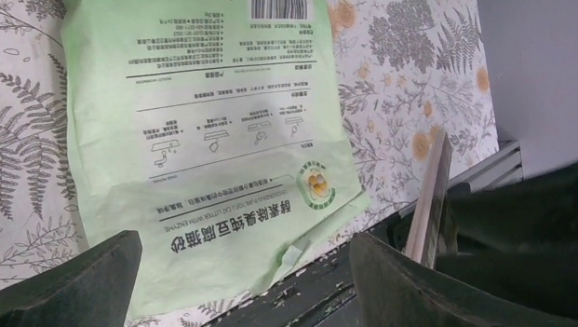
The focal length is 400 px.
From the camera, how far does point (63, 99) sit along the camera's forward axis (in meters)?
0.265

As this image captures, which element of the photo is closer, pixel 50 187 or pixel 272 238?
pixel 50 187

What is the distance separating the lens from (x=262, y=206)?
0.341 m

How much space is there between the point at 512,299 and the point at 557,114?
642mm

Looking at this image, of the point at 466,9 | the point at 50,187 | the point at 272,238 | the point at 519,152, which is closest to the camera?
the point at 50,187

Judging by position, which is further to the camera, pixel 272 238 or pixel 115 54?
pixel 272 238

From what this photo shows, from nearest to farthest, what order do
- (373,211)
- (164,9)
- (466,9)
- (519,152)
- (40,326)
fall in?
(40,326)
(164,9)
(373,211)
(466,9)
(519,152)

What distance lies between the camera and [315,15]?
0.375 meters

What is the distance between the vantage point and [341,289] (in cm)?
43.5

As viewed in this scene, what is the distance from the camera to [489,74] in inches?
29.58

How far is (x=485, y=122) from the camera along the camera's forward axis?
2.217 ft

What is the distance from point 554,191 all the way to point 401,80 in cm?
34.3

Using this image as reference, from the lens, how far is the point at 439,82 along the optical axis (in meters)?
0.592

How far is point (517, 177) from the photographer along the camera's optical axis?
0.750m

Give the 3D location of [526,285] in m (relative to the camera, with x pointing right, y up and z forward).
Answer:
(0.100, -0.052, 0.175)

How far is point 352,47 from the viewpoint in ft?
1.544

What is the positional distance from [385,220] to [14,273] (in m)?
0.389

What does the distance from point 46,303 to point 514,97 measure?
809mm

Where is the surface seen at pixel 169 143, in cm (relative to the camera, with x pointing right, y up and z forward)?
(-9.2, 1.6, 30.2)

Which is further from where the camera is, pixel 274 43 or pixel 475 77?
pixel 475 77

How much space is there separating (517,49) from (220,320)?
66.3cm

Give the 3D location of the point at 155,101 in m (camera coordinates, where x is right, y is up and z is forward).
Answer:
(-0.097, 0.045, 0.287)

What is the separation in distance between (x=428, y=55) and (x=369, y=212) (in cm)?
24.8
